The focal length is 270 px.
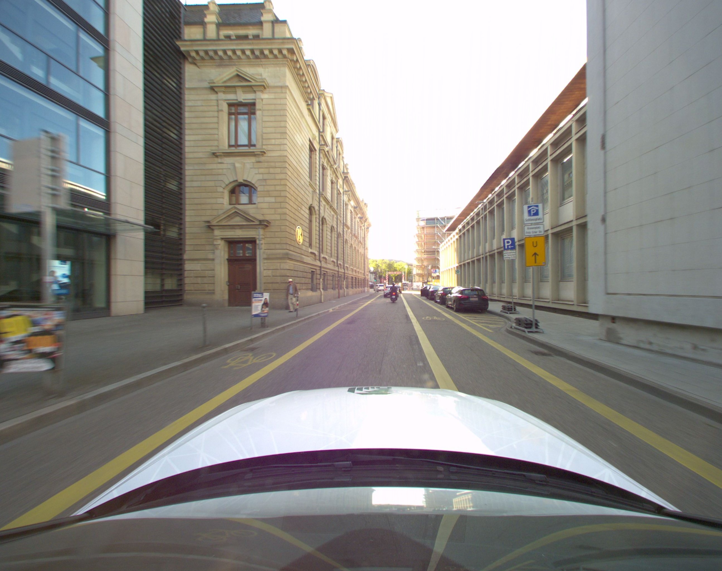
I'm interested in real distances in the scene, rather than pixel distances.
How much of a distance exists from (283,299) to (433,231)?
60.5 m

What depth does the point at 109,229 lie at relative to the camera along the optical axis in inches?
432

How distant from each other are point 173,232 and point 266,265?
19.2ft

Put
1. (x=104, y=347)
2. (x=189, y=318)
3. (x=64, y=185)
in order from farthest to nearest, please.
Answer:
1. (x=189, y=318)
2. (x=104, y=347)
3. (x=64, y=185)

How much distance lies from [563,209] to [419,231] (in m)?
63.5

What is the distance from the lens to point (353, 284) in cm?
4065

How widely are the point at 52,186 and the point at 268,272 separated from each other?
12268mm

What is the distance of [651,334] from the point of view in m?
5.80

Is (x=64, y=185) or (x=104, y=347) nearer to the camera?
(x=64, y=185)

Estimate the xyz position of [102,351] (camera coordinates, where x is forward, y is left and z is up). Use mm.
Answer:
(5455, 5329, -1336)

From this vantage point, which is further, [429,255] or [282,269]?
[429,255]

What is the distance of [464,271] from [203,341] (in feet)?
102

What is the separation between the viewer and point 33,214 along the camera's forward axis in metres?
8.63

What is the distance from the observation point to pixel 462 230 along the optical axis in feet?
109

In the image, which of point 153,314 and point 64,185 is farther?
point 153,314

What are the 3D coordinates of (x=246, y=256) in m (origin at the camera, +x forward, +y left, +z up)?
(16.38, 7.27, 1.67)

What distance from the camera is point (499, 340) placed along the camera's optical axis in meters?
7.55

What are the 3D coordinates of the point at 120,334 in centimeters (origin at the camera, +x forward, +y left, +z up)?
(703, 639, -130)

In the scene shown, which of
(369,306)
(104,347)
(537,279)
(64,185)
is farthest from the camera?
(369,306)

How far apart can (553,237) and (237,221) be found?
1692cm

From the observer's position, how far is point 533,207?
8140 mm

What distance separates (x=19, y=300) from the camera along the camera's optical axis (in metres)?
3.50

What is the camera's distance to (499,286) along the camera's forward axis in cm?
2150
